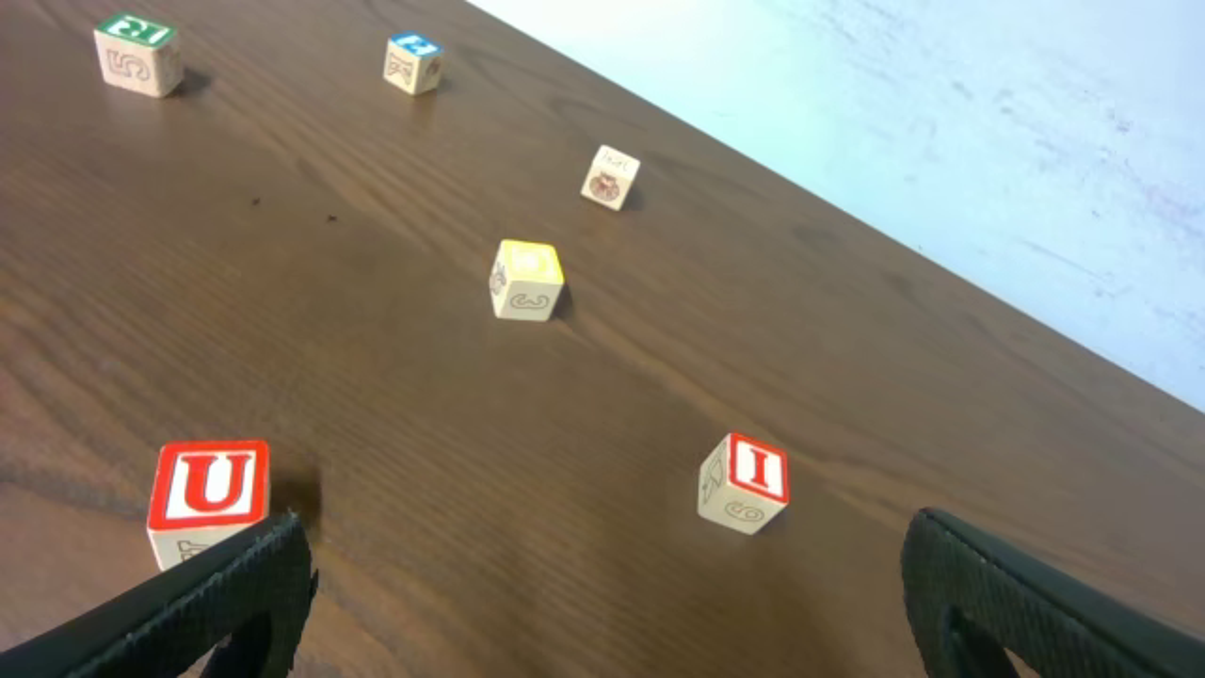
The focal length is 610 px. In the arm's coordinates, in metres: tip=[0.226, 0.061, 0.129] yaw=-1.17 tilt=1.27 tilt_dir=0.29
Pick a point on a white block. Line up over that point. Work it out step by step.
White block: at (136, 40)
Where the gripper would land: below the image
Error right in the image ≈ -0.234 m
Error up in the image ≈ 0.302 m
Image right, in the arm's axes = (cos(yaw), sin(yaw)) = (cos(-1.17), sin(-1.17)) = (0.390, -0.921)
Image up, in the arm's axes = (-sin(yaw), cos(yaw)) = (0.921, 0.390)
Move = error right × image right + error up × image up = -0.234 × (0.390, -0.921) + 0.302 × (0.921, 0.390) = (0.187, 0.333) m
Target = tip + move = (0.226, 0.061) + (0.187, 0.333) = (0.413, 0.394) m
Length of the move = √(0.187² + 0.333²) = 0.382 m
Lined up before the move (within 0.02 m)? 0.382 ≥ 0.02, so no
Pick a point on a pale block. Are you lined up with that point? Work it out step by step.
Pale block: at (612, 168)
Where the gripper would land: below the image
Error right in the image ≈ 0.044 m
Error up in the image ≈ 0.342 m
Image right, in the arm's axes = (cos(yaw), sin(yaw)) = (cos(-1.17), sin(-1.17)) = (0.390, -0.921)
Image up, in the arm's axes = (-sin(yaw), cos(yaw)) = (0.921, 0.390)
Move = error right × image right + error up × image up = 0.044 × (0.390, -0.921) + 0.342 × (0.921, 0.390) = (0.332, 0.093) m
Target = tip + move = (0.226, 0.061) + (0.332, 0.093) = (0.558, 0.154) m
Length of the move = √(0.332² + 0.093²) = 0.345 m
Lined up (within 0.02 m)? 0.345 ≥ 0.02, so no
